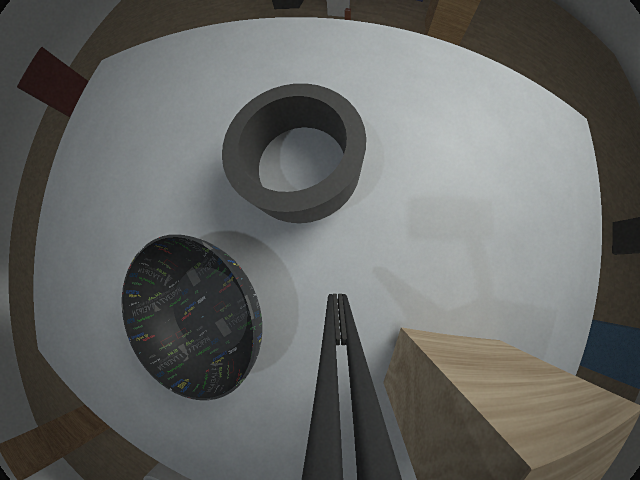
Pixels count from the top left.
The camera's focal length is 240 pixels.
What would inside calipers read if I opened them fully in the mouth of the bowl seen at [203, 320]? Approx. 12.5 cm.
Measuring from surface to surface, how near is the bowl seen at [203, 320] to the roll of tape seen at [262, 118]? Approx. 3.9 cm.
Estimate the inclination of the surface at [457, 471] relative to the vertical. Approx. 0 degrees.
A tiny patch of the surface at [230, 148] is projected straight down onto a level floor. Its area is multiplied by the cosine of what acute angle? Approx. 0 degrees.
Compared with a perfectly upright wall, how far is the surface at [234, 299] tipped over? Approx. 90 degrees.
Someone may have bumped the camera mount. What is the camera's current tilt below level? Approx. 84 degrees.
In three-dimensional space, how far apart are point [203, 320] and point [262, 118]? Approx. 18.0 cm.
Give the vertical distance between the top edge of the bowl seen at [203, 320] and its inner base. Approx. 4.7 cm.
